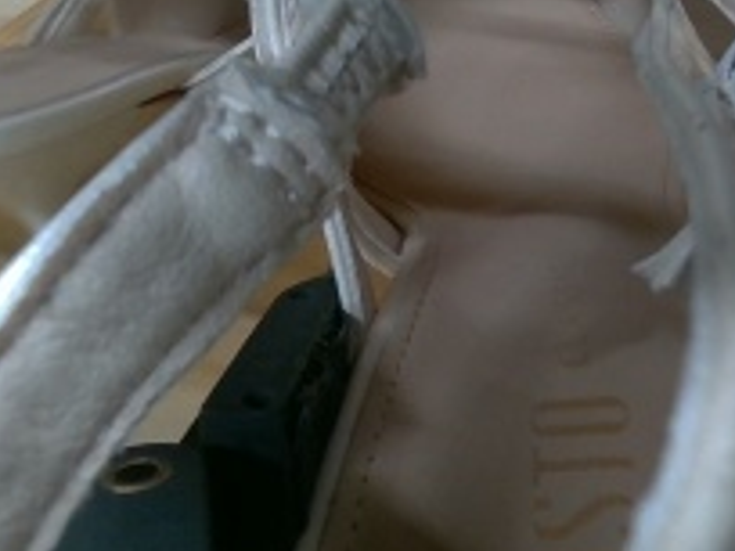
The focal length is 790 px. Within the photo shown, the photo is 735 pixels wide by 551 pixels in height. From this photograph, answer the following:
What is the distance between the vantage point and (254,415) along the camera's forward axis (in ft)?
0.247

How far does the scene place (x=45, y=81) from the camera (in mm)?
179

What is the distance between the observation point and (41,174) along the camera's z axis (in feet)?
0.586

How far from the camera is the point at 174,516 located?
0.064 meters

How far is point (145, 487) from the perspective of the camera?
0.223 ft

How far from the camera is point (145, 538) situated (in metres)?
0.062

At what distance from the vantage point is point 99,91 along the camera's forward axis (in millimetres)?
177

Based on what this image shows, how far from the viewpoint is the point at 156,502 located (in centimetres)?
6.6

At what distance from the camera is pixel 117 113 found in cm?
18.2
